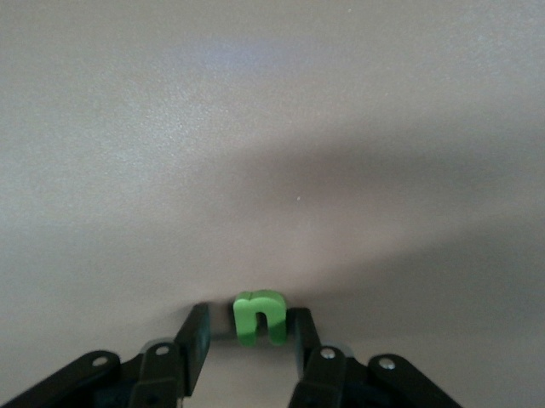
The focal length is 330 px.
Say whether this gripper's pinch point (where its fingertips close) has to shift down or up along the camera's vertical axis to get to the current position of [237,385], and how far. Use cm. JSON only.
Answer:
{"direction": "down", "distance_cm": 3.1}

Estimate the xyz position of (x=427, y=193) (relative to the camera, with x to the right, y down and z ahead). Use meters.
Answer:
(0.066, -0.005, 0.142)

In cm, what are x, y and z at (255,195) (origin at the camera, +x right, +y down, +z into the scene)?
(-0.9, -0.5, 14.7)

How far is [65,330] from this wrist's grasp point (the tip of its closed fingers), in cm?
9.5

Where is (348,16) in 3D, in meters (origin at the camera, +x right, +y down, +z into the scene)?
(0.030, -0.077, 0.133)

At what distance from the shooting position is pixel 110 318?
16.2 cm

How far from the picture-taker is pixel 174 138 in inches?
5.73

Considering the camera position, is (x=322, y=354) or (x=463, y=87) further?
(x=463, y=87)

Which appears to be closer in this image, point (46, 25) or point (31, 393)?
point (31, 393)

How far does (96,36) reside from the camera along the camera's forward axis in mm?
140

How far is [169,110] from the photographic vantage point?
144 mm

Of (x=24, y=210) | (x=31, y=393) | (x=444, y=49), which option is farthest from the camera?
(x=24, y=210)

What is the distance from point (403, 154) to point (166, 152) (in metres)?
0.103

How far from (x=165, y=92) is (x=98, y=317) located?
0.376 ft

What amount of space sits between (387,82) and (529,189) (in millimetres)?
76

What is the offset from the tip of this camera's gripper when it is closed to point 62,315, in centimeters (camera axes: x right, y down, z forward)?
(-9.6, -0.4, 0.0)

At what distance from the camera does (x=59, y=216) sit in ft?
0.509

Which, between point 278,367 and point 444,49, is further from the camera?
point 278,367

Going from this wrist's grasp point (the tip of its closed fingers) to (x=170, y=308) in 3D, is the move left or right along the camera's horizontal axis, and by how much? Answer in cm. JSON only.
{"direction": "left", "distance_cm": 4.0}

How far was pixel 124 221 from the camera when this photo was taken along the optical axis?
15.3cm

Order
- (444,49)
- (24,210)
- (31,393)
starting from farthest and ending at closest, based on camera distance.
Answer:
(24,210) → (444,49) → (31,393)

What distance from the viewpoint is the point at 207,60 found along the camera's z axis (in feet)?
0.456

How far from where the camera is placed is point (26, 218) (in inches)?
6.15

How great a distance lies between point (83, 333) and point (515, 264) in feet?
0.683

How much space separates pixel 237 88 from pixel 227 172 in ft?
0.118

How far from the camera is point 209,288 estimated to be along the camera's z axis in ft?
0.513
